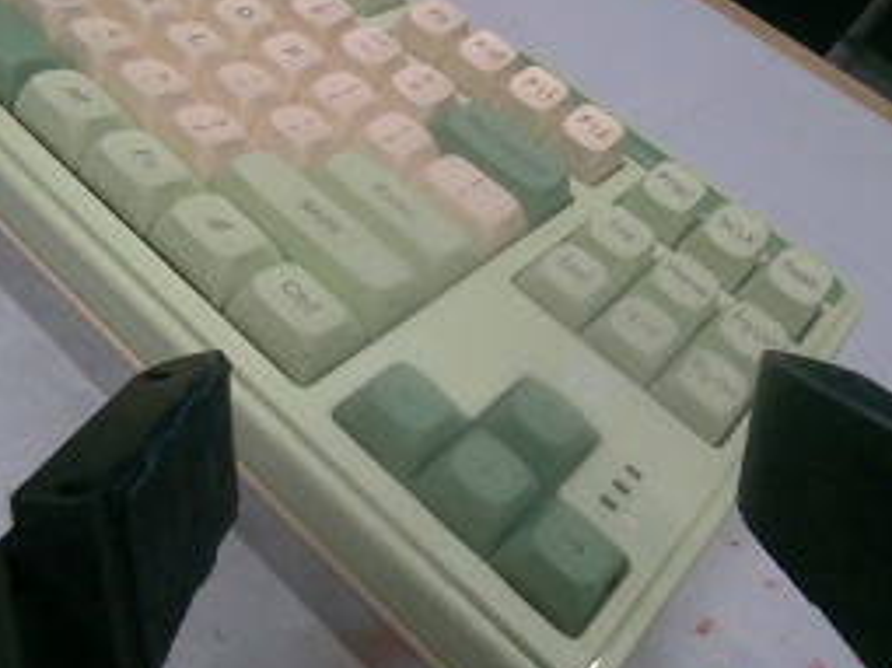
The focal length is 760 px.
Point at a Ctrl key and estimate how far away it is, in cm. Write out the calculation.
Location: (285, 309)
Edge pixels: (256, 280), (337, 362)
Span in pixels = √((337 - 256)² + (362 - 280)²) = 115 px
True span ≈ 2.2 cm
Distance = focal length × true span / span in pixels = 760 × 2.2 / 115 = 14.5 cm
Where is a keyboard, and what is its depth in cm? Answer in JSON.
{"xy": [320, 190], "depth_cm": 17.2}
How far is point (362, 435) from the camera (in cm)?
13.7
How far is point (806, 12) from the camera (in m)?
1.463
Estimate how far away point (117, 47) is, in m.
0.175
